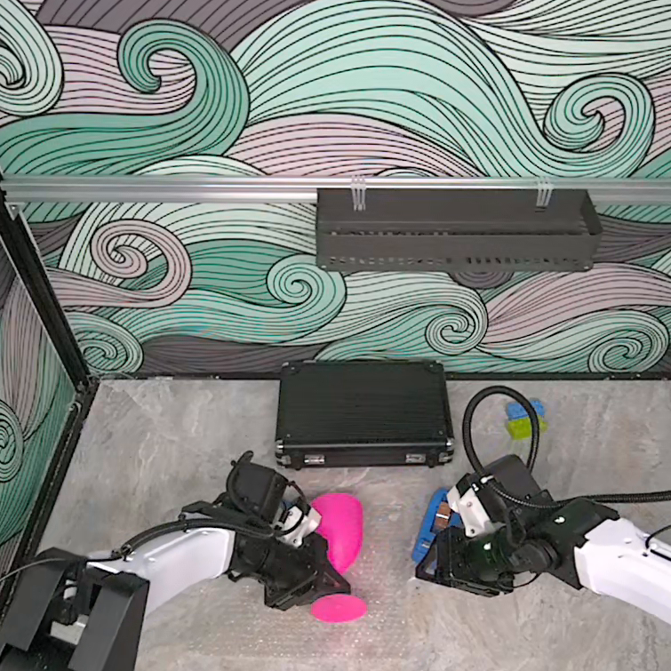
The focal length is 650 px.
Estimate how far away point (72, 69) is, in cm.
85.8
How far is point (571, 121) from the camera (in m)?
0.916
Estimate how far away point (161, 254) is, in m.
1.084
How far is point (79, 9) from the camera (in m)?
0.810
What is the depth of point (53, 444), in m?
1.190
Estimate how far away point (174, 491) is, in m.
1.069
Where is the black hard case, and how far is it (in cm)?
(318, 423), 110.7 cm
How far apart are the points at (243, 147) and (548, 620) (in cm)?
81.9
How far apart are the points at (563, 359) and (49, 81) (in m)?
0.962
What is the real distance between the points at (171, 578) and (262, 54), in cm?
68.5
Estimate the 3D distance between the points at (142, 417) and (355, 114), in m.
0.639
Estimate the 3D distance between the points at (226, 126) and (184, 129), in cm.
6.2
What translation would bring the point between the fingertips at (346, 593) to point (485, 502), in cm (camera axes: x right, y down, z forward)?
15.8, -14.4, -17.2
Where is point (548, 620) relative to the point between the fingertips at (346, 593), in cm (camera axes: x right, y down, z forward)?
29.0, 5.0, 4.0
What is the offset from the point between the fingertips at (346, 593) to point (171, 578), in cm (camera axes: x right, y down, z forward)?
-14.8, -9.3, -31.2
